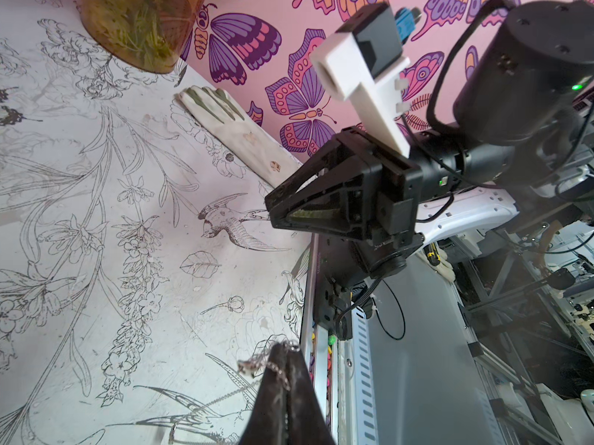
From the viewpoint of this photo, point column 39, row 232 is 20.7 cm away.
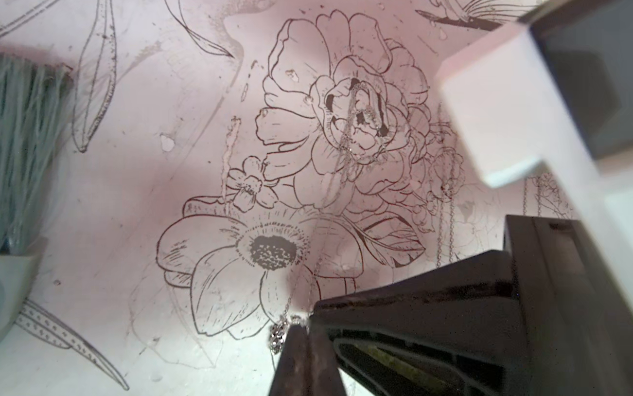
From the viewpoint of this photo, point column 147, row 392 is 13.7 cm away.
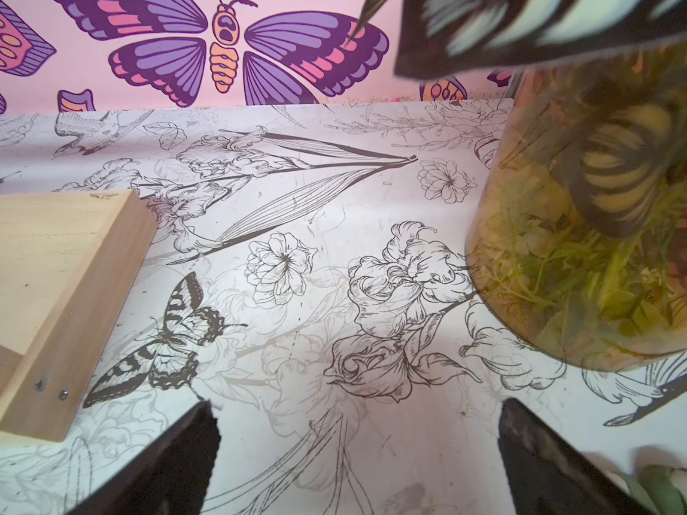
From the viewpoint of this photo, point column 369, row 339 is 19.2 cm away.
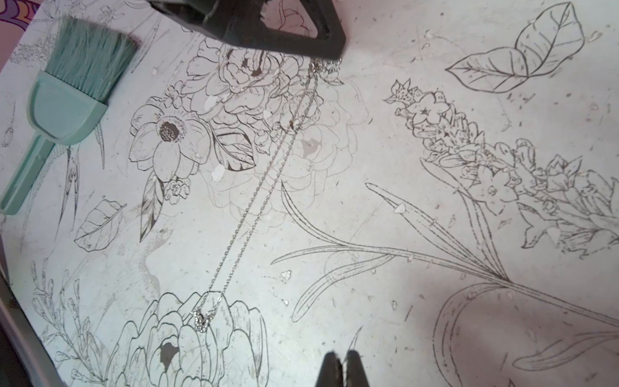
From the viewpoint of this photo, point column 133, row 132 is 26.6 cm away.
